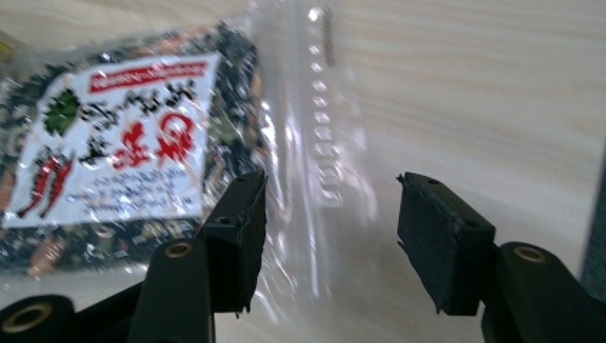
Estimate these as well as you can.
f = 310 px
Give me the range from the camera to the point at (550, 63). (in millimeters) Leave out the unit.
148
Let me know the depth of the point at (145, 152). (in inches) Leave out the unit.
6.4
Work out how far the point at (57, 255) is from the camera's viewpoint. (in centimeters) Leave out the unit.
15.7
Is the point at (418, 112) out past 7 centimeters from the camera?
yes
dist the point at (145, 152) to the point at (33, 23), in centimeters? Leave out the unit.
20.3
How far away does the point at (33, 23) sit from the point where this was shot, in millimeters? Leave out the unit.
257
